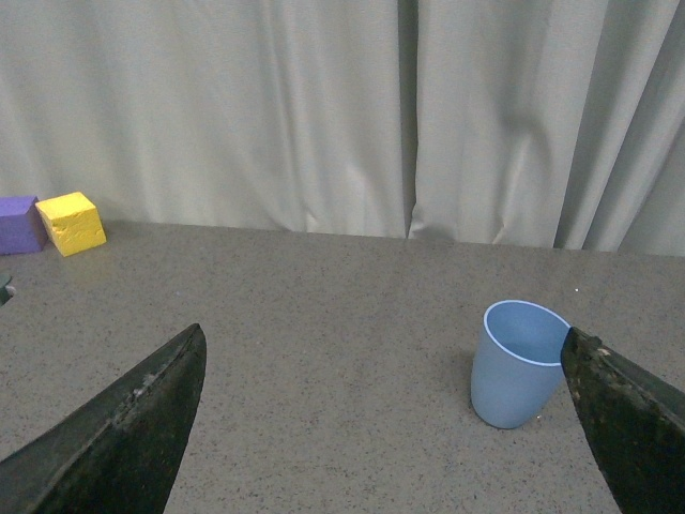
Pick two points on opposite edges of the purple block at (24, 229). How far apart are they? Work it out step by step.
True span ≈ 8.1 cm
Opposite edges: (24, 196), (24, 253)
Span in the image = 253 − 196 = 57 px
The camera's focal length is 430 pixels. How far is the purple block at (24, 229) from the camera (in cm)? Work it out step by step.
Distance = focal length × true span / span in the image = 430 × 8.1 / 57 = 61.1 cm
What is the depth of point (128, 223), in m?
0.701
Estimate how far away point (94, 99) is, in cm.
58.1
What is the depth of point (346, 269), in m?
0.615
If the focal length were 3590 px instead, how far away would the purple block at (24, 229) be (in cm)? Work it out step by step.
Distance = focal length × true span / span in the image = 3590 × 8.1 / 57 = 510.2 cm
